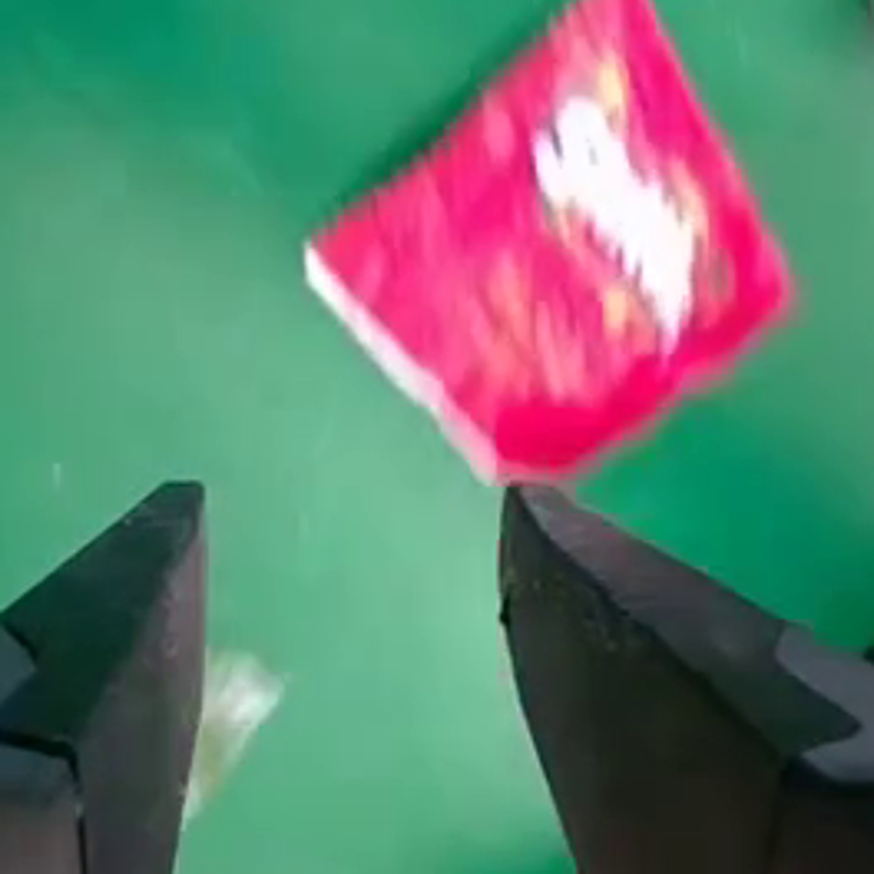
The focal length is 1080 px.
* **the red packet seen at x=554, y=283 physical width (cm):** 7
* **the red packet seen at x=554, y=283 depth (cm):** 20
